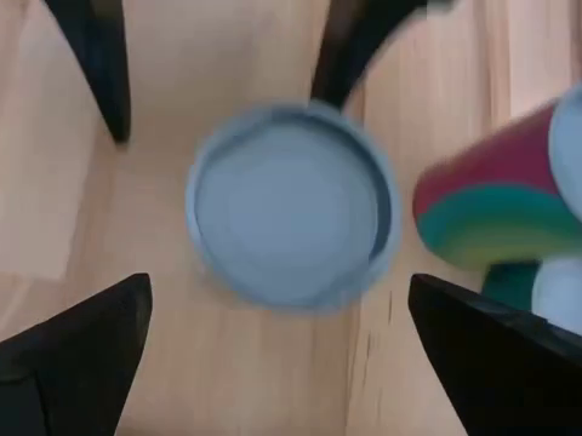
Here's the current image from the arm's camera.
Where along the depth axis is the spot at pixel column 279, row 338, counting from the camera?
Answer:
~18.9 cm
Along the viewing direction, how far away is the spot at pixel column 173, row 299?
Answer:
~18.0 cm
Which sits further from the lens, the spot at pixel column 266, row 298 or the spot at pixel column 201, row 343?
Answer:
The spot at pixel column 201, row 343
Is the distance from the camera to the spot at pixel column 135, row 331 smaller than the distance from the camera to the spot at pixel column 475, row 80?
Answer:
Yes
